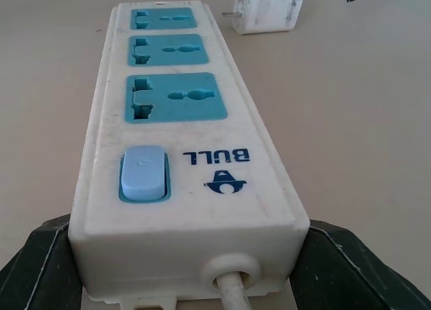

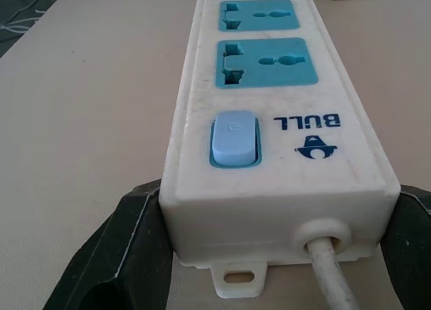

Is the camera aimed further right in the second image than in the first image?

No.

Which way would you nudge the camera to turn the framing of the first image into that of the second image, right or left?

Left.

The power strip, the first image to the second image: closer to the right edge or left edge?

Right edge.

